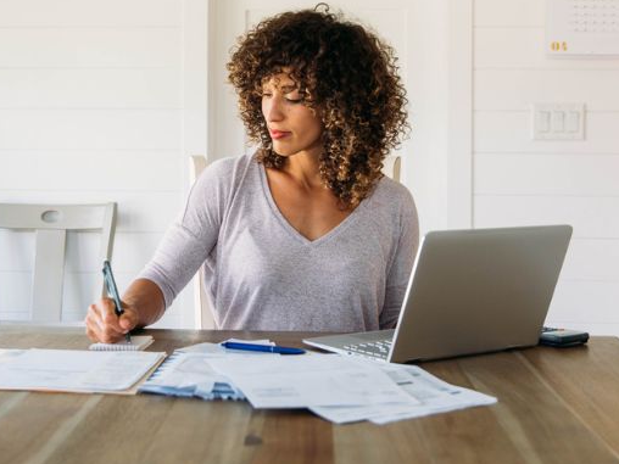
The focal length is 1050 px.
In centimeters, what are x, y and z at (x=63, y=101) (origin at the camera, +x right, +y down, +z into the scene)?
(-77, -41, 327)

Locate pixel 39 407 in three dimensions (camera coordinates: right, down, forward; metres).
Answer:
(-0.30, 0.20, 1.15)

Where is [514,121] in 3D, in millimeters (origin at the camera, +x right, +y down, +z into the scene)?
(624, -339, 3274)

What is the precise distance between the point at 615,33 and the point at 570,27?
13 centimetres

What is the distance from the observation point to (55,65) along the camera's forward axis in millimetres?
3268

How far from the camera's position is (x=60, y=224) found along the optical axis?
10.6ft

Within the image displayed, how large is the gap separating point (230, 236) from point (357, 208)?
0.82 feet

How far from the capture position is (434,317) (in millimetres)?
1435

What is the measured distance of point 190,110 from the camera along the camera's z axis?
3266 millimetres

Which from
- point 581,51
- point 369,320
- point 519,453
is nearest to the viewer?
point 519,453

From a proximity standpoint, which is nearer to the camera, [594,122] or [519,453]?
[519,453]

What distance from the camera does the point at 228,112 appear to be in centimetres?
341

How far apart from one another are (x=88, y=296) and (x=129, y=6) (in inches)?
36.4

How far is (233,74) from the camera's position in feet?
6.92

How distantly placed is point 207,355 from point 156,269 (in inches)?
20.2

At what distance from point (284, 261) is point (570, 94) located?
1633 mm

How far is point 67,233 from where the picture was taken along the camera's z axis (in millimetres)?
3272

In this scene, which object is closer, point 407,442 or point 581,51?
point 407,442

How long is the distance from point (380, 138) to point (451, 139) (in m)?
1.16

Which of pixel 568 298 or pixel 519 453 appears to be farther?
pixel 568 298

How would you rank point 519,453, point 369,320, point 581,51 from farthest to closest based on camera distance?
point 581,51, point 369,320, point 519,453

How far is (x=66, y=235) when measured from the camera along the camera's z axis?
3.25 metres

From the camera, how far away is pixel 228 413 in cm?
115
